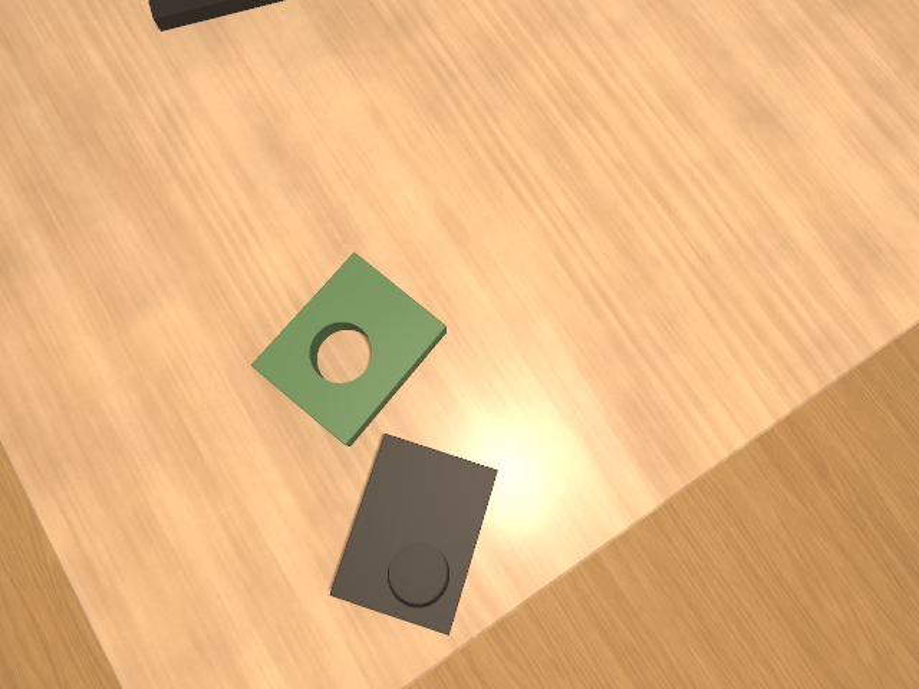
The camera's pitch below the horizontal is 78 deg.
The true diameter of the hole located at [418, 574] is 3 cm.
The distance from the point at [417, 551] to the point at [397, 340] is 11 cm.
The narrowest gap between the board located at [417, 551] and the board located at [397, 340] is 1 cm.
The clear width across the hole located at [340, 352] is 3 cm.
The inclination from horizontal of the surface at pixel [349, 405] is 0 deg.
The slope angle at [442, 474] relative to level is 0 deg.
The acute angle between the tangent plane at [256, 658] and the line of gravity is 90 deg.
